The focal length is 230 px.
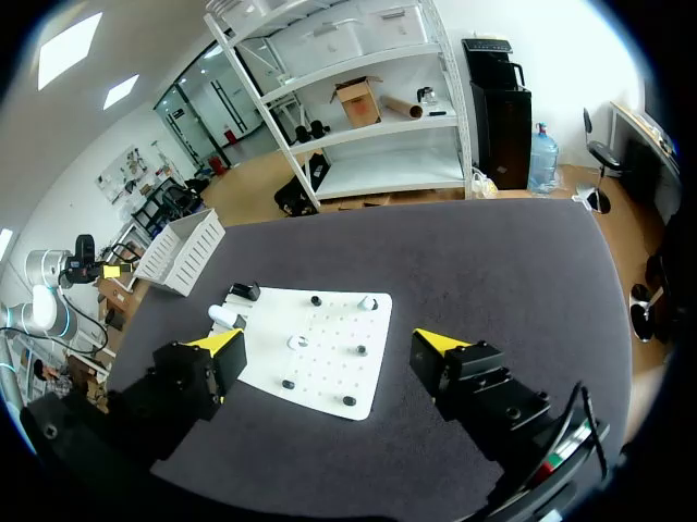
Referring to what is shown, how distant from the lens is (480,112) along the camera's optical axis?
1022mm

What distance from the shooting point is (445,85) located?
1.116 meters

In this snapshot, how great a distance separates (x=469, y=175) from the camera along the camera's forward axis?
1.156m

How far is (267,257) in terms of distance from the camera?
442mm

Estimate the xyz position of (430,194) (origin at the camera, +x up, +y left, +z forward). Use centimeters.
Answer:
(41.6, -66.9, 147.6)

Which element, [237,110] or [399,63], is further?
[237,110]

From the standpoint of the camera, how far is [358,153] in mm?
1833

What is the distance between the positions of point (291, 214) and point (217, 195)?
2120 mm

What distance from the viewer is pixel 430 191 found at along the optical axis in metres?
1.488

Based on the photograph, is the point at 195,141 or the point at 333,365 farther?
the point at 195,141

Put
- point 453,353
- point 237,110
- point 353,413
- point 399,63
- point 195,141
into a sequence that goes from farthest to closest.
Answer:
1. point 195,141
2. point 237,110
3. point 399,63
4. point 353,413
5. point 453,353

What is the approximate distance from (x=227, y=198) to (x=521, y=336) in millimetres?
3356

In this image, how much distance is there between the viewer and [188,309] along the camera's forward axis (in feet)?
1.428

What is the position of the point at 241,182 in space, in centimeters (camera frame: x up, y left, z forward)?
(106.3, 139.0, 311.6)

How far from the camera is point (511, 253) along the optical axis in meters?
0.248

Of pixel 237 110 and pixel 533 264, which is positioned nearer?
pixel 533 264

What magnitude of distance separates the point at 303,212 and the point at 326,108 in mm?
867

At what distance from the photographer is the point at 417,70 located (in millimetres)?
1103

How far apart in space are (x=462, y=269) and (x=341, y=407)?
0.742ft

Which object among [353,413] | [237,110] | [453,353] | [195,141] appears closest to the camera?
[453,353]

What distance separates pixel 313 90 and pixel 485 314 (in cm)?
180.3

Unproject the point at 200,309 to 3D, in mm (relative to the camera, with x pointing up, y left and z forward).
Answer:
(-119, 283, 419)

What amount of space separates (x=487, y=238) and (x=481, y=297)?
0.097 m
